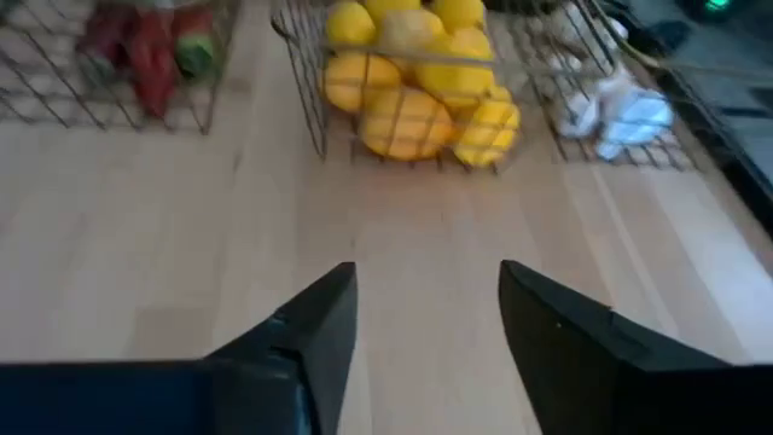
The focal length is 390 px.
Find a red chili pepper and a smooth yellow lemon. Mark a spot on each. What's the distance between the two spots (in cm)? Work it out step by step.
Red chili pepper: at (151, 53), depth ≈ 32.7 cm
Smooth yellow lemon: at (350, 25), depth ≈ 35.4 cm
Difference across the image ≈ 16.9 cm
Depth difference = 35.4 − 32.7 = 2.7 cm
Distance = √(difference across the image² + depth difference²) = √(16.9² + 2.7²) = 17.1 cm
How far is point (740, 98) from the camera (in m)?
0.466
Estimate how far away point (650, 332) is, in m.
0.066
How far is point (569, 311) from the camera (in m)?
0.074
